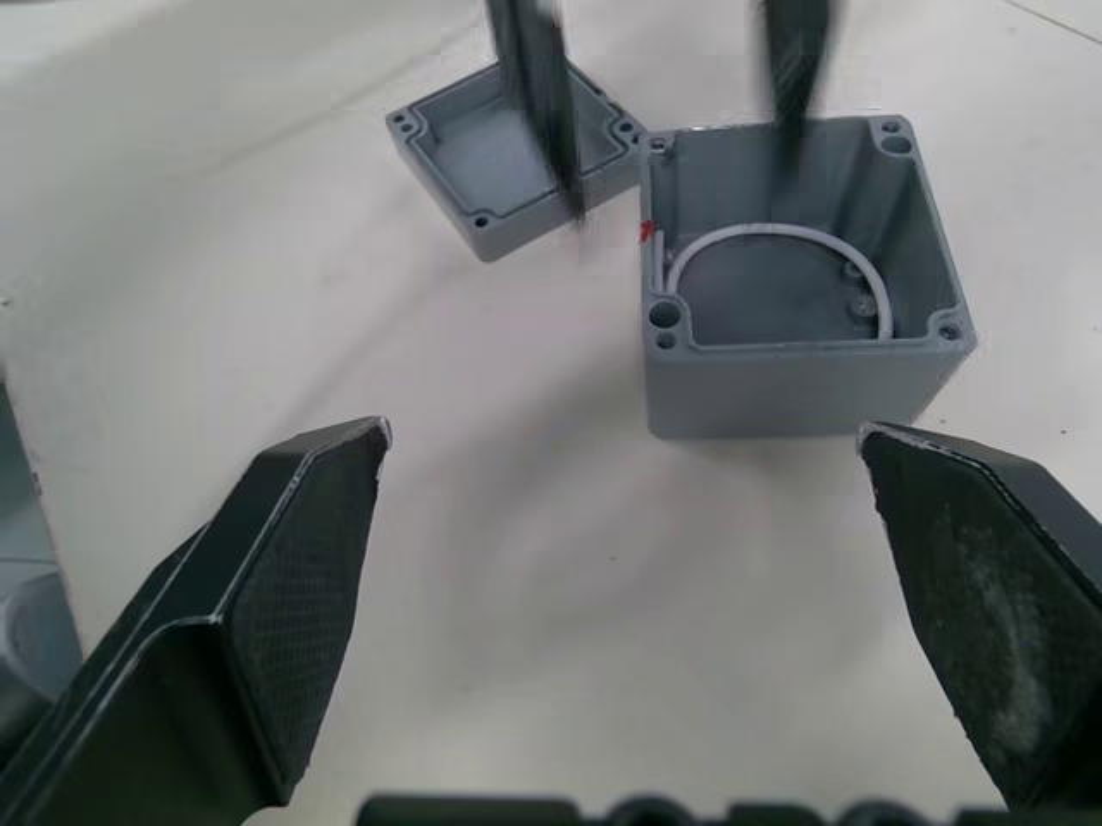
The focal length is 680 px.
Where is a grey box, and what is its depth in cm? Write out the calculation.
Position in the image: (763, 348)
Endpoints: (643, 286), (955, 270)
Size in pixels = √((955 - 643)² + (286 - 270)²) = 312 px
Physical size ≈ 7.0 cm
Depth = focal length · physical size / size in pixels = 680 · 7.0 / 312 = 15.3 cm
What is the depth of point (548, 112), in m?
0.159
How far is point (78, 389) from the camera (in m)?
0.233
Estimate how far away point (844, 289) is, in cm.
19.0
